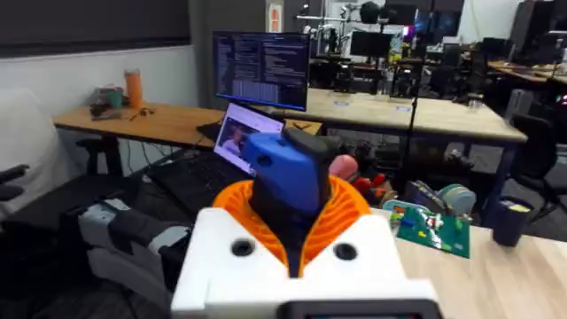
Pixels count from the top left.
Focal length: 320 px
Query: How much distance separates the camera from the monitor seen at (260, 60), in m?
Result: Roughly 1.62 m from the viewpoint.
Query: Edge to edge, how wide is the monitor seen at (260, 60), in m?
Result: The monitor seen at (260, 60): about 0.35 m.
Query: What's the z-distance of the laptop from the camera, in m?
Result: I'd say 1.02 m.
